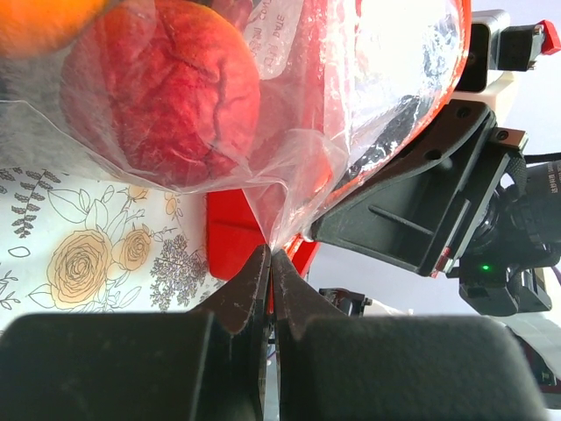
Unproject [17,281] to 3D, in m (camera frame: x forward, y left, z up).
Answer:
(0.143, 0.108, -0.029)

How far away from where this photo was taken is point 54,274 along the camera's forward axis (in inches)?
6.30

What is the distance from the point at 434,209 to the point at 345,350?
0.19 m

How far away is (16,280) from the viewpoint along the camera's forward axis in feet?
0.47

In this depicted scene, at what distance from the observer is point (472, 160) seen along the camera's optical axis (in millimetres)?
194

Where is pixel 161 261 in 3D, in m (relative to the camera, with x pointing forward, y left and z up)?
(0.243, 0.079, -0.034)

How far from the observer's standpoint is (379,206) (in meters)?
0.18

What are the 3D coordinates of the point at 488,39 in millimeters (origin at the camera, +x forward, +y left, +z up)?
(195, -124, 100)

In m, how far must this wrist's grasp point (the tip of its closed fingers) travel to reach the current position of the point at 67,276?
0.10

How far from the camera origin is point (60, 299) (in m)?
0.17

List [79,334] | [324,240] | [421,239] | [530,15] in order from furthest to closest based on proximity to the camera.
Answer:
[530,15] > [421,239] > [324,240] > [79,334]

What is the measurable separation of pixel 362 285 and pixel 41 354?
84.8 cm

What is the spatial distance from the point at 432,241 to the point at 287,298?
0.14m

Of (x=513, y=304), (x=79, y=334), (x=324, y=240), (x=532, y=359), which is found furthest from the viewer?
(x=532, y=359)

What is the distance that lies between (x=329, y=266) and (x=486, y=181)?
0.67 meters

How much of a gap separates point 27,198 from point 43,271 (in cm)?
3.5

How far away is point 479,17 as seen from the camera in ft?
0.68

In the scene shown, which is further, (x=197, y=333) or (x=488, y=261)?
(x=488, y=261)

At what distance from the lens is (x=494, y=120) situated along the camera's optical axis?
0.639 ft

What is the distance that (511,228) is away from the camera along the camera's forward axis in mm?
249

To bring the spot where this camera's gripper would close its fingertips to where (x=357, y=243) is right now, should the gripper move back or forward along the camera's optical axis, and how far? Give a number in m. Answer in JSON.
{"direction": "forward", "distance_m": 0.029}

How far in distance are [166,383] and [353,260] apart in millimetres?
827

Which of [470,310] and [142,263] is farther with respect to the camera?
[470,310]

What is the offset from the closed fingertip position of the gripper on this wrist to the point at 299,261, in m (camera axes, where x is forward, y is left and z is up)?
(0.215, -0.029, -0.033)

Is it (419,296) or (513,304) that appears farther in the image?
(419,296)

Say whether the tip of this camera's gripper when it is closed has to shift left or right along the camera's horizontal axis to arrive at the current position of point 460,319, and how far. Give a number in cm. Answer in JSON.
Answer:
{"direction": "right", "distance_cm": 1.9}

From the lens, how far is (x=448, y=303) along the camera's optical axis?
77.3 centimetres
